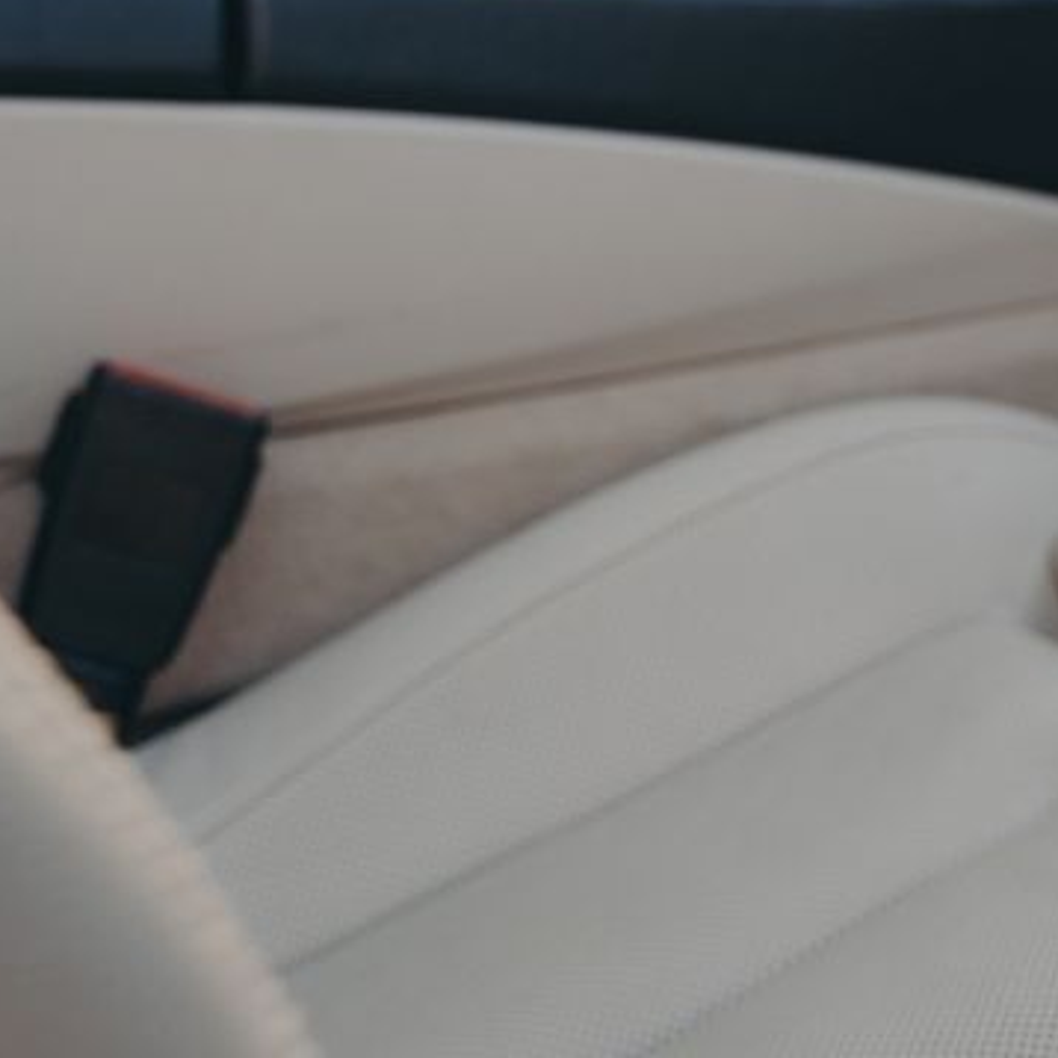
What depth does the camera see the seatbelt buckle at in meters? 1.124
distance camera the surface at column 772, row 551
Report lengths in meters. 1.109
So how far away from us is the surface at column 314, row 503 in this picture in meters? 1.162
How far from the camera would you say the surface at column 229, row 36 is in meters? 1.097
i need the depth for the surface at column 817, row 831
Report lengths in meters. 1.009
